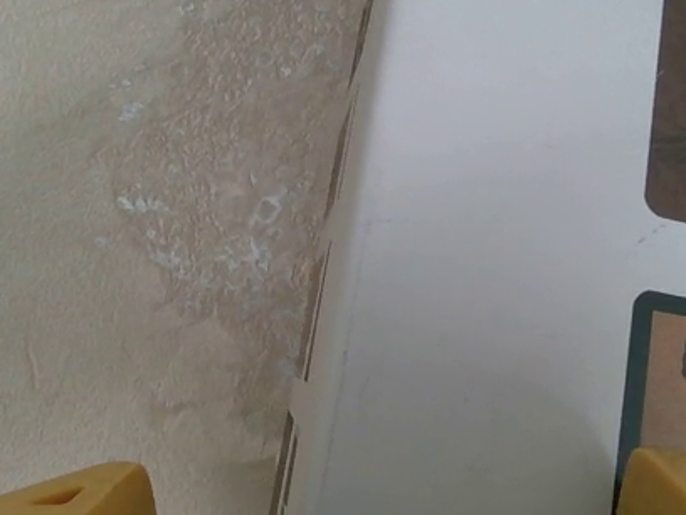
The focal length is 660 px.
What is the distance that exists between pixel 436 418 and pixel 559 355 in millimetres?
20

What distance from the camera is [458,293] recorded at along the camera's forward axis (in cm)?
9.4

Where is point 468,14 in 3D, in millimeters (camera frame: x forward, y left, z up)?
(100, -19, 38)

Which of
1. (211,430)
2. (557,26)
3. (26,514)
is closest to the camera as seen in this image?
(26,514)

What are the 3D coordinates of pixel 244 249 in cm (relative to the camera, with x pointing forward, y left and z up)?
(17.2, 2.5, 0.2)

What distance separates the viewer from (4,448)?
6.24 inches

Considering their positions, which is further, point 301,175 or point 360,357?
point 301,175

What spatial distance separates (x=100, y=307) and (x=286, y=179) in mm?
57

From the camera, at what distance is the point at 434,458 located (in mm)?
91

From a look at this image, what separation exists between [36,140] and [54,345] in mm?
52

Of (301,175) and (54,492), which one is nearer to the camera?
(54,492)

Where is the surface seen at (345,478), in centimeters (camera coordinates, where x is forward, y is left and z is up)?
(8.9, 0.0, -3.0)

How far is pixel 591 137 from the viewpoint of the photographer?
0.328ft

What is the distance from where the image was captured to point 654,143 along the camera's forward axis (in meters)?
0.101

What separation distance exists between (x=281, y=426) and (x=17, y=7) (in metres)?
0.129

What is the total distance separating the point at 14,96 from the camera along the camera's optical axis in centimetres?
17.0

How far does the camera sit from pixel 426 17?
99 mm

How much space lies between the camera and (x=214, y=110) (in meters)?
0.176

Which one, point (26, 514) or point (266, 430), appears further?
point (266, 430)

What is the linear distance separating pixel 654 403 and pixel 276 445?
0.099 meters

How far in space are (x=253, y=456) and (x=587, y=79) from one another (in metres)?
0.118

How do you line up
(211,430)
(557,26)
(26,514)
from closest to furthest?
(26,514), (557,26), (211,430)

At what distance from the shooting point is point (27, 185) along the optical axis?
0.167m
